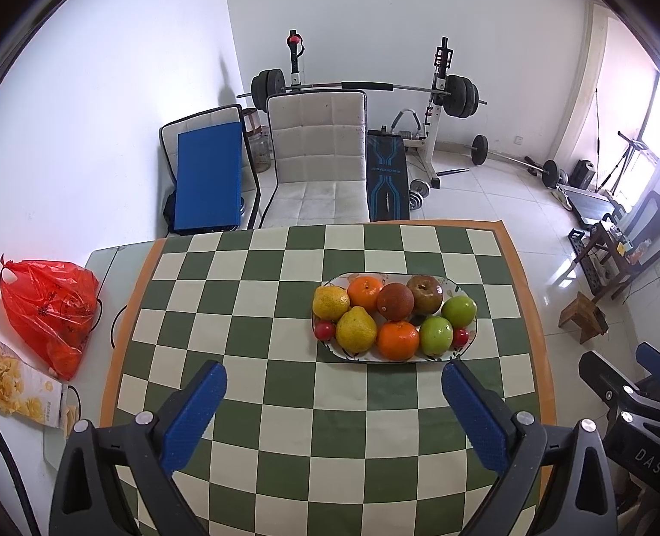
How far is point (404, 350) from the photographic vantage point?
343mm

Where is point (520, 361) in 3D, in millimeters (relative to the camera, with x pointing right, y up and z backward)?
(341, -160, -356)

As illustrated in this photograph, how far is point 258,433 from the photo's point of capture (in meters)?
0.32

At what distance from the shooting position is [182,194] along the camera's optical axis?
923 millimetres

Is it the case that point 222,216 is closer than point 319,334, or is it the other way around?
point 319,334

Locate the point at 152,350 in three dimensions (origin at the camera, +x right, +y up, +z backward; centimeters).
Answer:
(-34.1, -15.2, -40.2)

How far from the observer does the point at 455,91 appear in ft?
4.26

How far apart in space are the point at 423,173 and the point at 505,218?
71.8 cm

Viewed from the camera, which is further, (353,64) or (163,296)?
(353,64)

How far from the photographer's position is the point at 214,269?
19.85 inches

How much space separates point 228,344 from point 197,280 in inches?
6.55

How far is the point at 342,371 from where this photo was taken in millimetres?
378

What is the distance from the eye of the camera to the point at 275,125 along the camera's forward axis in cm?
94.0

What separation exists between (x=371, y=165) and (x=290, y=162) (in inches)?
28.66

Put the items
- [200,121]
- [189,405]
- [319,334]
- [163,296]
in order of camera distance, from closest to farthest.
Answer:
[189,405], [319,334], [163,296], [200,121]

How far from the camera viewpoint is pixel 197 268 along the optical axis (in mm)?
510

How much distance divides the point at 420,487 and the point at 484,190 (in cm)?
207.7

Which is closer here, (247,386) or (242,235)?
(247,386)

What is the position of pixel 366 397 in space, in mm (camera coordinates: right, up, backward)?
(54, -190, -352)

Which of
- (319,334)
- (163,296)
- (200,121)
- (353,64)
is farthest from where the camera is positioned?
(353,64)

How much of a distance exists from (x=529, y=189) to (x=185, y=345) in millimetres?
2633

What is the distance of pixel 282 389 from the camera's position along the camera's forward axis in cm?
36.5

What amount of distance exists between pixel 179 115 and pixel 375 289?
4.243ft
